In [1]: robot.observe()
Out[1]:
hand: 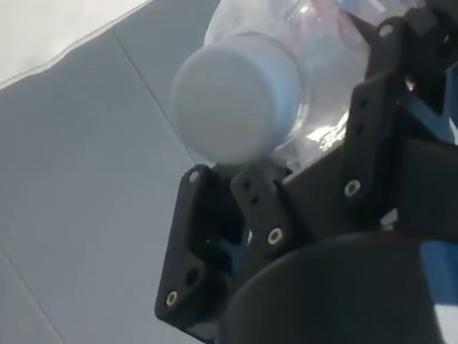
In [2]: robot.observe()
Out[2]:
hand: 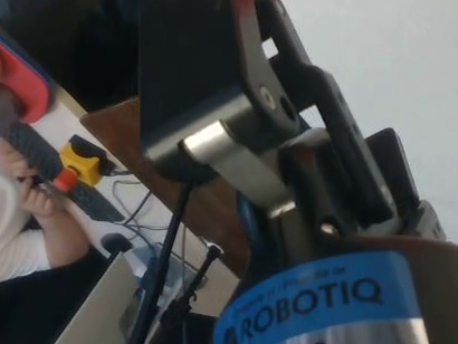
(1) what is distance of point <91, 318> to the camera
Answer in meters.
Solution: Point <91, 318> sits about 1.43 metres away.
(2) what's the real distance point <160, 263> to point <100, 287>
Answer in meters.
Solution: Straight line: 0.34 metres.
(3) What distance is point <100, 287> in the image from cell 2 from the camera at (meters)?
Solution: Roughly 1.42 metres.
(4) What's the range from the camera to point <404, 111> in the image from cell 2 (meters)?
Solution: It's roughly 0.70 metres from the lens.
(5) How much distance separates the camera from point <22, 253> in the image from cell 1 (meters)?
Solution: About 1.17 metres.
